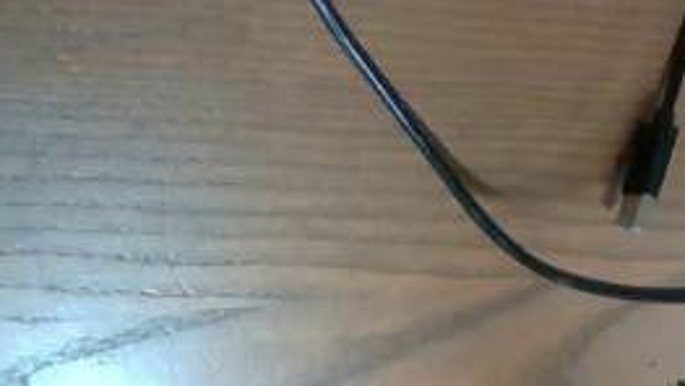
What depth does the camera see pixel (418, 337) at? Spell it out.
Twelve inches
Which of these is closer to the viewer: pixel (240, 217) or pixel (683, 24)?
Pixel (240, 217)
Need the farther of pixel (82, 254) and pixel (498, 358) from the camera.
Pixel (498, 358)
i need the depth for pixel (326, 16)
Spell it out.
Ten inches
what depth is pixel (76, 238) at
Spell it out.
Ten inches
I want to know how far pixel (240, 217) is from pixel (498, 358). Spell it out.
Five inches
